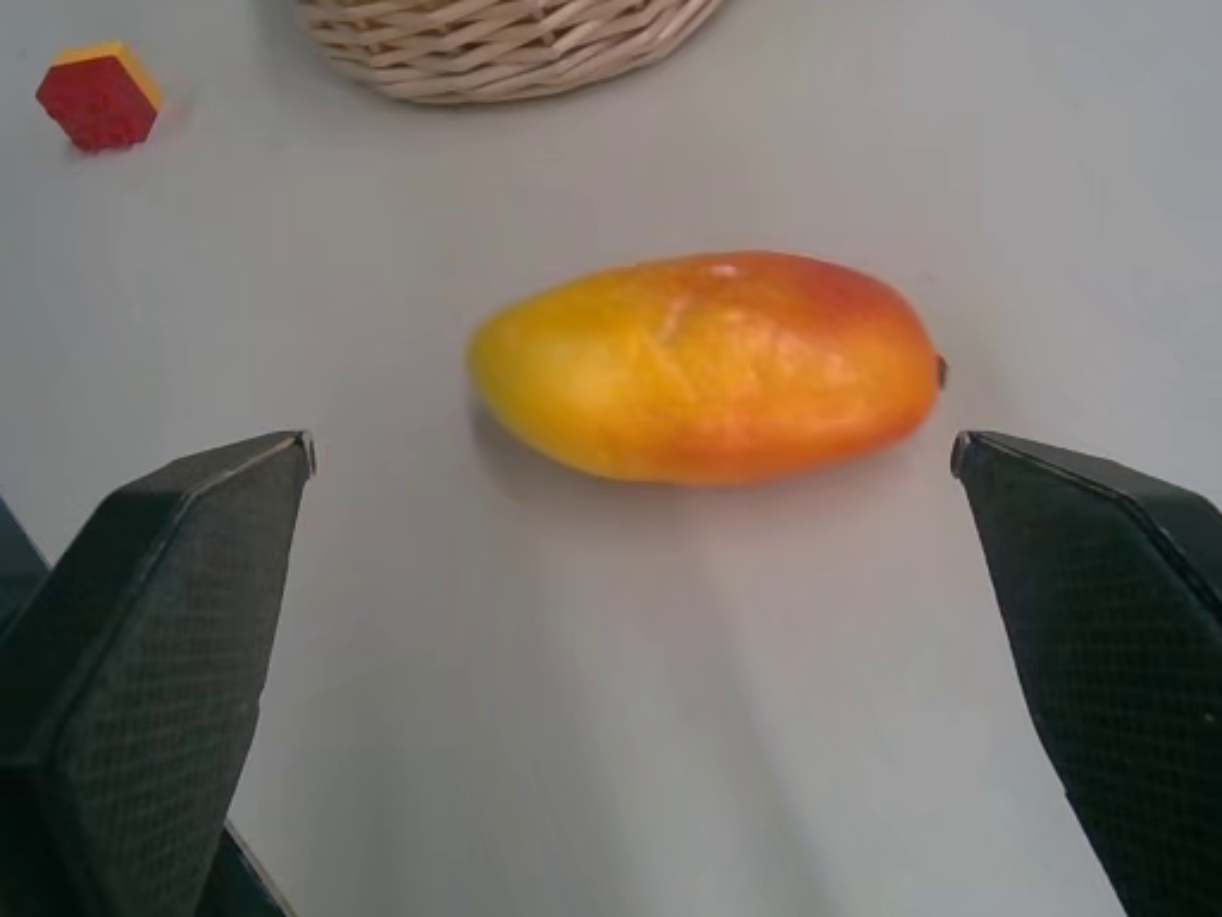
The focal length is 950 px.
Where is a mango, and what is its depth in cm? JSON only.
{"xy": [706, 365], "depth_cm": 20.3}
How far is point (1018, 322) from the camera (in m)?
0.244
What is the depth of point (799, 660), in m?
0.211
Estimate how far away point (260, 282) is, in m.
0.332
